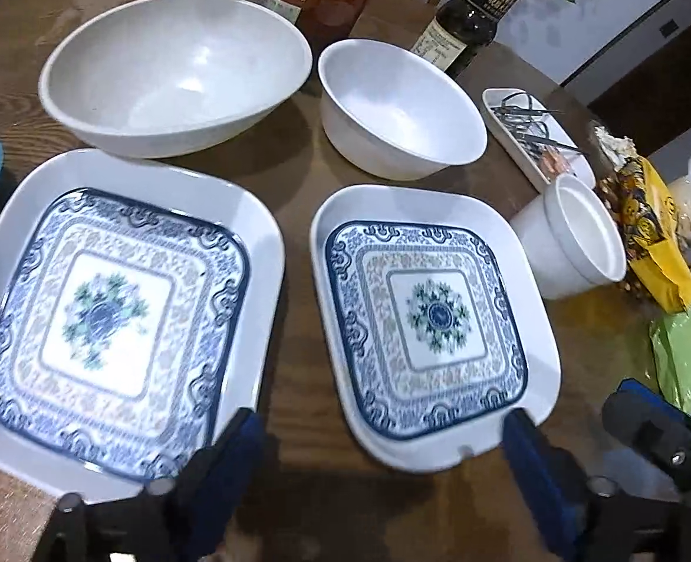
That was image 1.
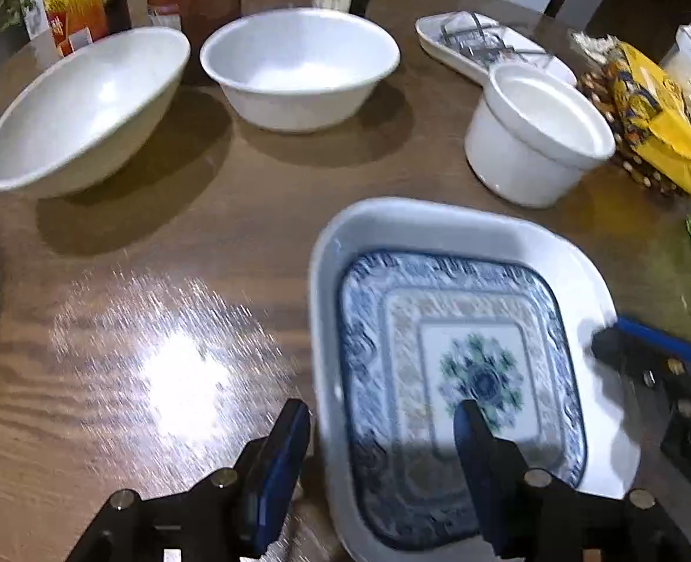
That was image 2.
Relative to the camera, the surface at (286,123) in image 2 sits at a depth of 0.184 metres.
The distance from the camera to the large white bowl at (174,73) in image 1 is 0.179 metres.
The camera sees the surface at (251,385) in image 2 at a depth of 0.139 metres.
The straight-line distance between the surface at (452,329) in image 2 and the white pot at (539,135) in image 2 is 0.102 metres.
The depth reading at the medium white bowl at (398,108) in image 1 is 0.242 metres.
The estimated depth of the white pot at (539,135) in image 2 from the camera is 0.144 metres.
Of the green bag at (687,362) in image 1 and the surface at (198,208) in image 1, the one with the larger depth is the green bag at (687,362) in image 1.
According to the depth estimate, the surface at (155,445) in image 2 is 0.123 metres from the camera.
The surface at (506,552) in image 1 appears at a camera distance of 0.148 metres.
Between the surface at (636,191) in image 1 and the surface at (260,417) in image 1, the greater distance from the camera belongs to the surface at (636,191) in image 1.
